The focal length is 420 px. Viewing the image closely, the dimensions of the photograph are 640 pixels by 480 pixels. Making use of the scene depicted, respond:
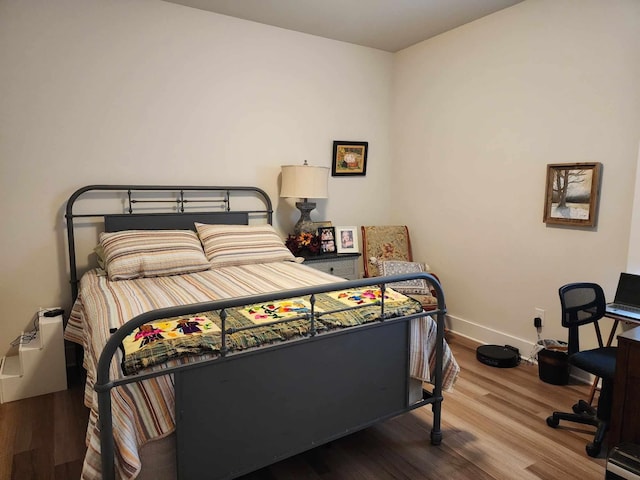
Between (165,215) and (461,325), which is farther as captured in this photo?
(461,325)

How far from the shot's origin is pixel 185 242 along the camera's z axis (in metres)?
2.94

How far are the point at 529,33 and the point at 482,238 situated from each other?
1.57 m

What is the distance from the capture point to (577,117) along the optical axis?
281 cm

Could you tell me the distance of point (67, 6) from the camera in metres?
2.79

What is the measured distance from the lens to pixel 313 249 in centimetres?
364

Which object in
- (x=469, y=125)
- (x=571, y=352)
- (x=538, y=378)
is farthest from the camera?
(x=469, y=125)

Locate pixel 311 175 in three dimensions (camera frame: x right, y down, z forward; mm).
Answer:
(-71, -536, 3482)

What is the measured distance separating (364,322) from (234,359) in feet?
2.07

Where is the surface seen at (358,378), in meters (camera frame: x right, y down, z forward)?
(0.18, 0.63, 1.91)

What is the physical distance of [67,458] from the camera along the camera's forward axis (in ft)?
6.77

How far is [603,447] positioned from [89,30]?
157 inches

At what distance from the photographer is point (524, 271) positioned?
322 cm

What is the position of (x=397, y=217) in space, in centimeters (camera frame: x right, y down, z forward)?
(82, -24, 442)

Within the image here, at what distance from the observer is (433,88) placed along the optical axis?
3.86m

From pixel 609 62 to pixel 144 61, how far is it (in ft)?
10.3

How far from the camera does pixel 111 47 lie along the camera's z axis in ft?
9.70

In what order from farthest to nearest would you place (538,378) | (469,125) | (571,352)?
1. (469,125)
2. (538,378)
3. (571,352)

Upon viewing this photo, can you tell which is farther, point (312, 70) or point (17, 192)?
point (312, 70)

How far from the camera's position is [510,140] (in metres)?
3.25

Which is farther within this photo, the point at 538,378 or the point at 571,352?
the point at 538,378

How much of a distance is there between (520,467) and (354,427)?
842 mm

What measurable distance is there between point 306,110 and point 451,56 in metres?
1.35
